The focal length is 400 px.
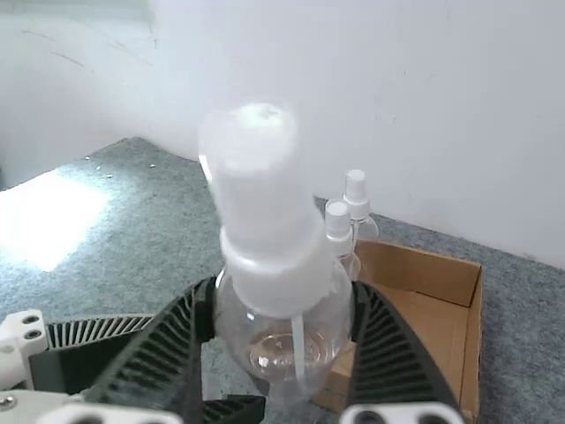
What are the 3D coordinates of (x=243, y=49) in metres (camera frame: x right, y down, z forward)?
(-0.063, -0.214, 0.526)

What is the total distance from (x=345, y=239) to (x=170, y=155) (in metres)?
0.494

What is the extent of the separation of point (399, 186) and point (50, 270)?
1.405ft

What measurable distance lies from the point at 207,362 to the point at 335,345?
26.7 centimetres

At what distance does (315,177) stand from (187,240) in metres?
0.197

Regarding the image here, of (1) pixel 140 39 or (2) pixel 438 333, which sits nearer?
(2) pixel 438 333

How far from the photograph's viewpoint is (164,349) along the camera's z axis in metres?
0.094

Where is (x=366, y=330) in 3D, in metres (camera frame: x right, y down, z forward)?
(0.020, 0.031, 0.105)

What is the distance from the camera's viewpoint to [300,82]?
1.655 ft

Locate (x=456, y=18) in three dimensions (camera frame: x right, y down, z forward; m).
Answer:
(0.158, -0.185, 0.380)

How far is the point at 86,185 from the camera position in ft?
2.053

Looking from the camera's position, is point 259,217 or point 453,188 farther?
point 453,188

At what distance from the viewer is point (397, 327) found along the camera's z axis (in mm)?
105

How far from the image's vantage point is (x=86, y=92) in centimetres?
76.1

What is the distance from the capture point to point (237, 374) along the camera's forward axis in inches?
13.43

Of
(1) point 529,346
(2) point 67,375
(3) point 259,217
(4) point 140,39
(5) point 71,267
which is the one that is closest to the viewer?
(3) point 259,217

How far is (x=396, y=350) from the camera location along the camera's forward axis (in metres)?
0.096

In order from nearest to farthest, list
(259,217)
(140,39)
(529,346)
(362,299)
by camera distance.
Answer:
1. (259,217)
2. (362,299)
3. (529,346)
4. (140,39)

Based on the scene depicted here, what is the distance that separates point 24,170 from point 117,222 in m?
0.780

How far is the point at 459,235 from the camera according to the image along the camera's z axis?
490mm

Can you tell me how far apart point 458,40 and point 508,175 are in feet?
0.492

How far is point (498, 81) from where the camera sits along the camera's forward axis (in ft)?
1.272

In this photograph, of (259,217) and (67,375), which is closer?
(259,217)
